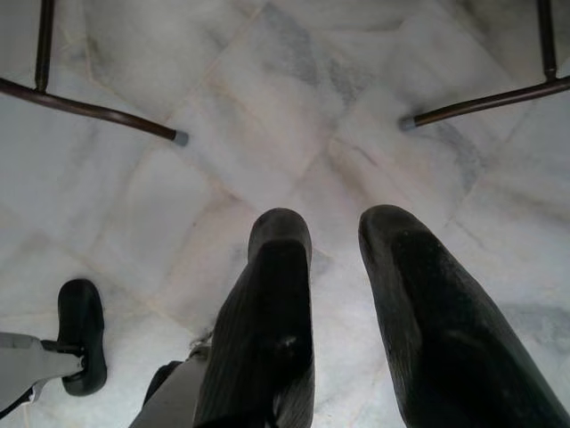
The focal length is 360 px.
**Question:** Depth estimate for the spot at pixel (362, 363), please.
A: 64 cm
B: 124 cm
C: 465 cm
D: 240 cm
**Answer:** A

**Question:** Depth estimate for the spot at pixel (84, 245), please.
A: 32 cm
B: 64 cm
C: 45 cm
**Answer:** B

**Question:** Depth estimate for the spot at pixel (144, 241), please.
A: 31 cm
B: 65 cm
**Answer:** B

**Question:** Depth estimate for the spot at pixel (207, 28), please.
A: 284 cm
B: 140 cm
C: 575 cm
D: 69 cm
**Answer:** D

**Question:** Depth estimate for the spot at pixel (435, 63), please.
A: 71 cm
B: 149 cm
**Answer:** A

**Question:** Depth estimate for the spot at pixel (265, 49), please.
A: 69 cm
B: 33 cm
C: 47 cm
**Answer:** A

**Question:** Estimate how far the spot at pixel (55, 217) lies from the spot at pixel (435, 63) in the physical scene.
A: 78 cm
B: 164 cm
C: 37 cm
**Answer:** A

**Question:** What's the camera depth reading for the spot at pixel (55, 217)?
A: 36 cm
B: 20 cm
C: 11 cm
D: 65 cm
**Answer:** D

